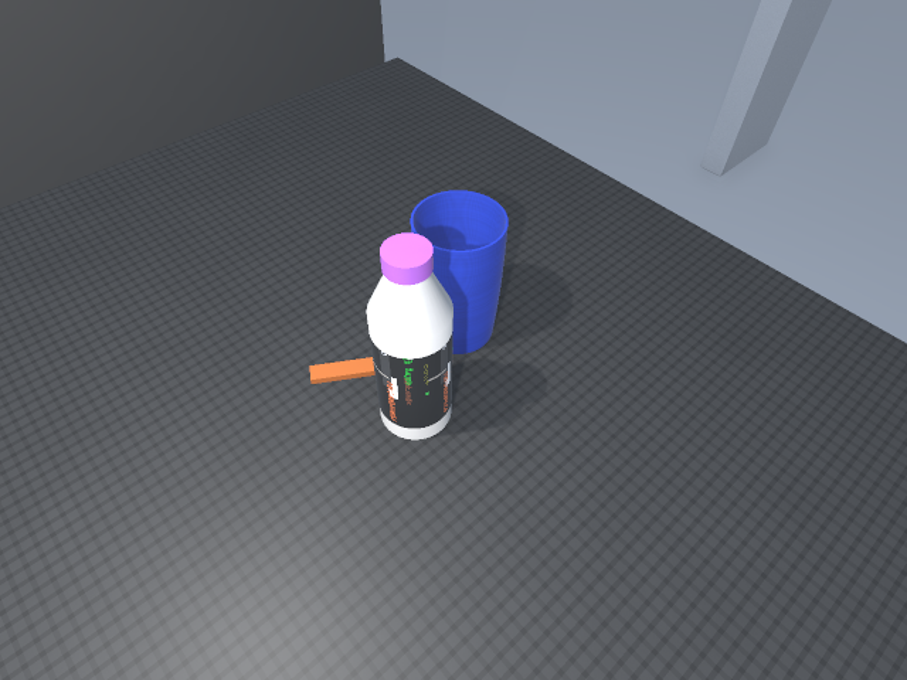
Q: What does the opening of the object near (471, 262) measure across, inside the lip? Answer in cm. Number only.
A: 6.6
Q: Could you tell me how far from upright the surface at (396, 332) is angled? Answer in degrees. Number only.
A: 23
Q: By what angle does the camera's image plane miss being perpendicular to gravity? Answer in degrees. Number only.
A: 40
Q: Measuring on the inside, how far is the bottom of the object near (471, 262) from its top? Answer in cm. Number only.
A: 10.7
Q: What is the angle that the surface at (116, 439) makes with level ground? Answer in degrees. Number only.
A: 0
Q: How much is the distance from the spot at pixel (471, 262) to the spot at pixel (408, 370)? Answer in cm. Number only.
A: 9.0
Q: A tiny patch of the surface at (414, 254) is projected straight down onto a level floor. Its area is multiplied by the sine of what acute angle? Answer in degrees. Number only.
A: 90
